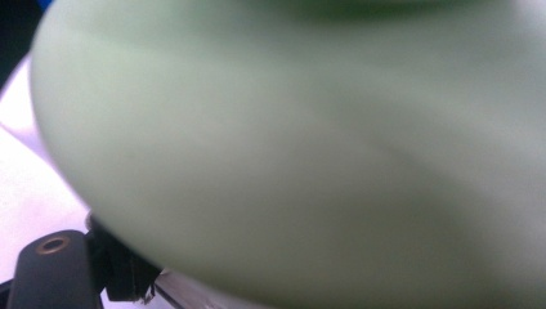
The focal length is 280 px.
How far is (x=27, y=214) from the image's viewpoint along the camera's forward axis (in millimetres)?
275

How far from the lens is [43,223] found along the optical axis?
271 millimetres

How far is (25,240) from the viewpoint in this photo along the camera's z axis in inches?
10.25

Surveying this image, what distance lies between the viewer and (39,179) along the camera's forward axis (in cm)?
29.9

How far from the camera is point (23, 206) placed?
280 millimetres
